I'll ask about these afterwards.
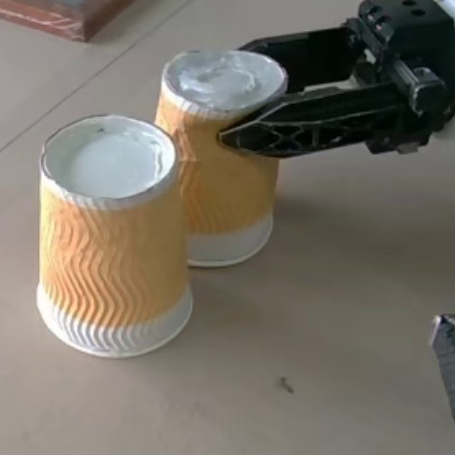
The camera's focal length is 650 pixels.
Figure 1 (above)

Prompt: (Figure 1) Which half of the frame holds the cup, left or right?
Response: left

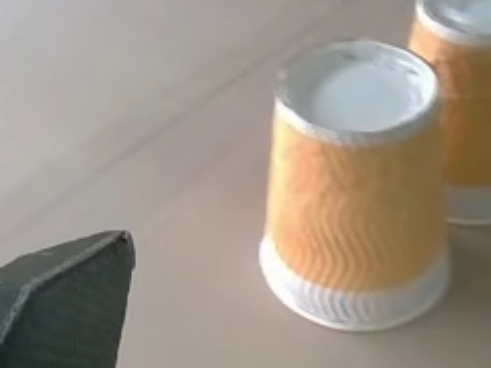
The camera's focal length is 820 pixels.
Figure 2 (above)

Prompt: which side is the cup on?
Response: right

